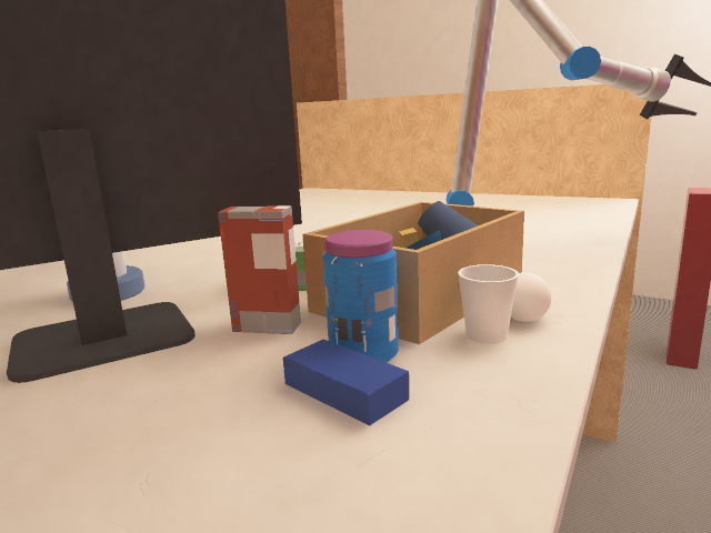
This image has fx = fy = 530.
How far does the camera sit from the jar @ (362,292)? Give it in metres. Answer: about 0.579 m
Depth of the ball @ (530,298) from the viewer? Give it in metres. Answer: about 0.682 m
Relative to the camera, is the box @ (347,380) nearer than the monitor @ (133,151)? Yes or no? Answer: yes
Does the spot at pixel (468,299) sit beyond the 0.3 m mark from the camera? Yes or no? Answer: yes
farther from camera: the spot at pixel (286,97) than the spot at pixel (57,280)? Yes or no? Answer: no
